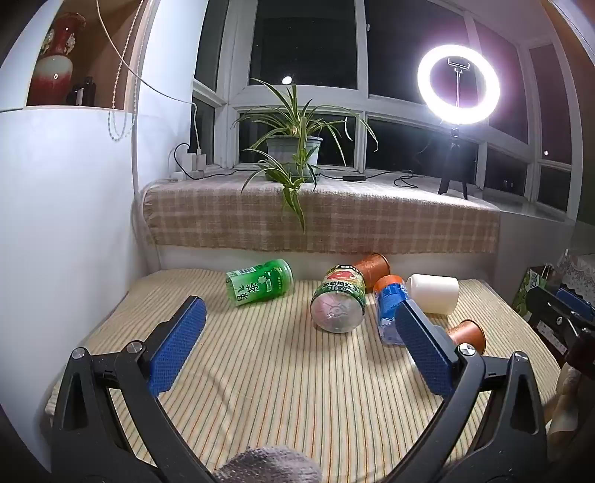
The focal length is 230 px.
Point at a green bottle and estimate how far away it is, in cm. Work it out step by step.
Pixel: (269, 281)
Edge pixels: (255, 266), (264, 299)
Size in the image = √((264 - 255)² + (299 - 266)²) = 34 px
Real size ≈ 6.5 cm
Depth = focal length · real size / size in the image = 230 · 6.5 / 34 = 44.0 cm
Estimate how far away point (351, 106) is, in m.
1.061
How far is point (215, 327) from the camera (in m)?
0.339
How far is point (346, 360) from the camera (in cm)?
28.9
